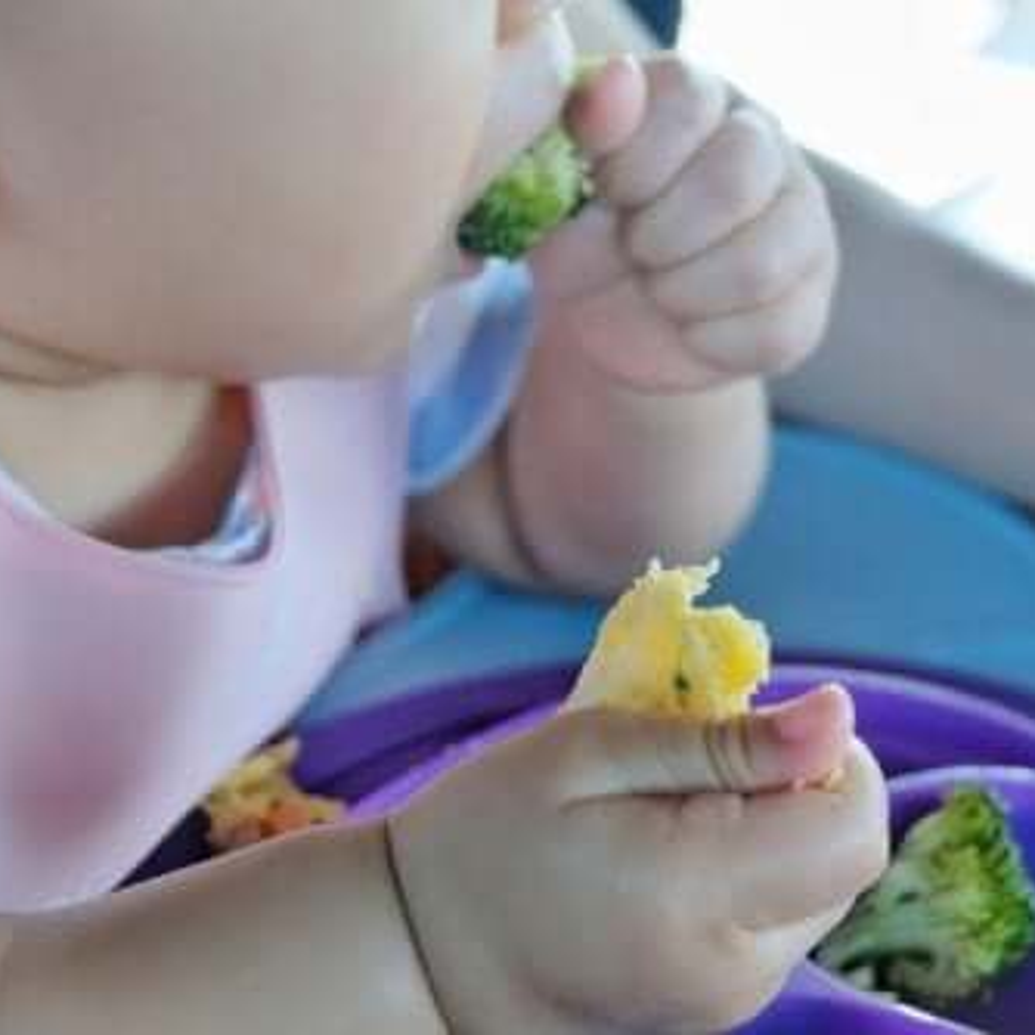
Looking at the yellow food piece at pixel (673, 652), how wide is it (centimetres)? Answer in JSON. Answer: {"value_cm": 2.8}
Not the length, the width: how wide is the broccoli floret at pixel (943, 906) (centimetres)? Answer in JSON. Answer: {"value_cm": 2.9}
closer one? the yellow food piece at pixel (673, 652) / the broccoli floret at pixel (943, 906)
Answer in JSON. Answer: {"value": "yellow food piece"}
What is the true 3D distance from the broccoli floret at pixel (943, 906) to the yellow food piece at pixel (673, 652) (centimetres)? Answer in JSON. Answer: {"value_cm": 13.1}
